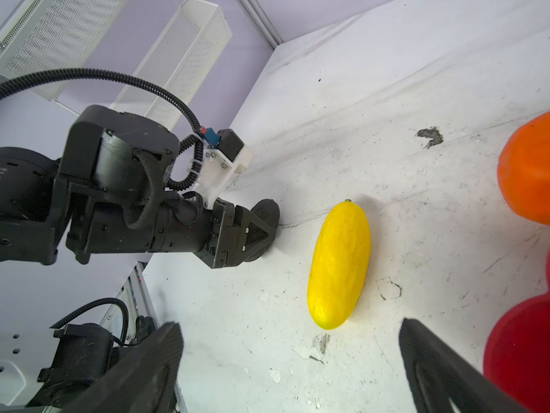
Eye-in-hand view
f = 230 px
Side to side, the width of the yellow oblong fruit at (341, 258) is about 5.3 cm.
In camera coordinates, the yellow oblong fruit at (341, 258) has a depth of 21.9 cm.
